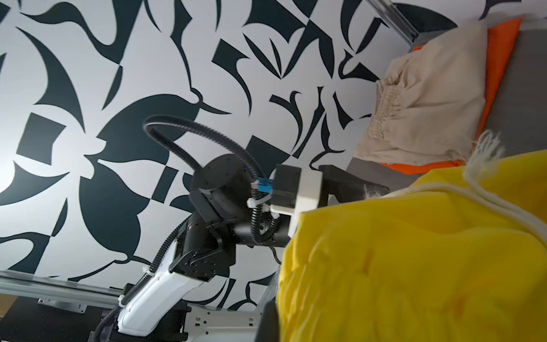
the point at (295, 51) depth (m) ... 0.726
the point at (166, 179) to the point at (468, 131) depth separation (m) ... 0.282
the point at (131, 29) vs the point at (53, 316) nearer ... point at (131, 29)
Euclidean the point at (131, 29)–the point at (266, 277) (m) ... 0.772
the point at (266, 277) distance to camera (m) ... 0.955
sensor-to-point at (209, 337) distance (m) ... 0.517
